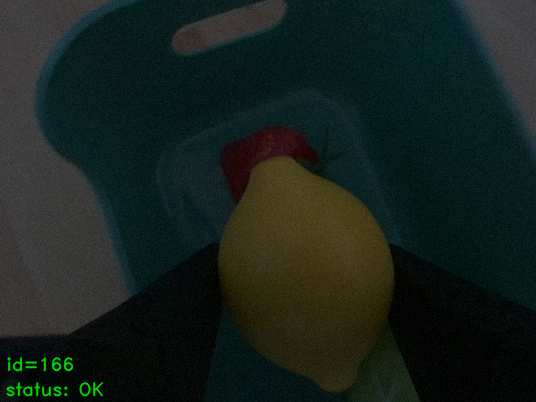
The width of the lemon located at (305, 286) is 4.3 centimeters.
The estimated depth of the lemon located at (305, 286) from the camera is 7.9 centimeters.
